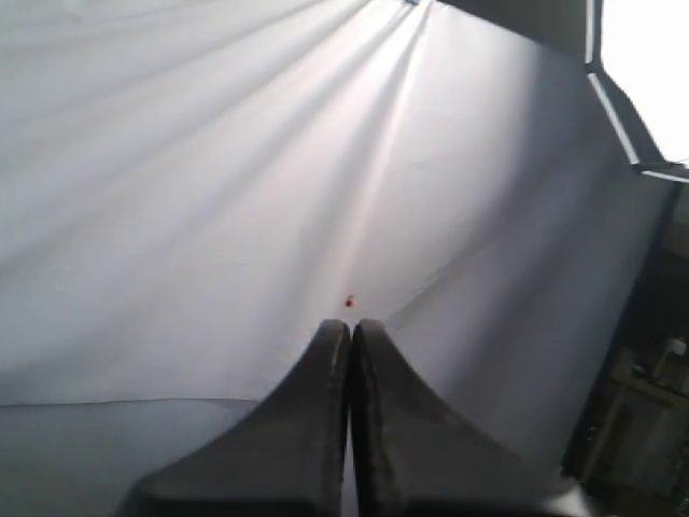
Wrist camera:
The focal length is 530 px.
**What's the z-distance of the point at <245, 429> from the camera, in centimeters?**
7.1 centimeters.

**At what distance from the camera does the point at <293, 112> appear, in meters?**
0.908 meters.

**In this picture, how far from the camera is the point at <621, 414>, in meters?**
3.276 meters.

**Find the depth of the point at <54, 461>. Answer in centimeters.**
92.3 centimeters.

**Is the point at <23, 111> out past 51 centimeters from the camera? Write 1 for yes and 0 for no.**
1

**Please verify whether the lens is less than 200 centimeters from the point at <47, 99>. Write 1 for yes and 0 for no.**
1

